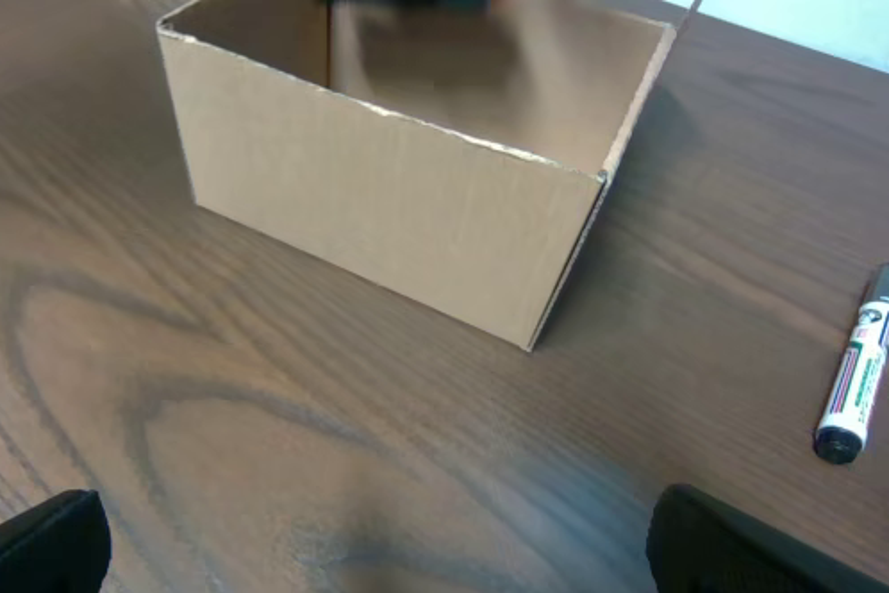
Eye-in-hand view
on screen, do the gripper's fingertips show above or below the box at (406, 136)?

below

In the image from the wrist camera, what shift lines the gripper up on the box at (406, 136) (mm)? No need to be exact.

right 12 mm, up 42 mm

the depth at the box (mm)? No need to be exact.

around 224 mm

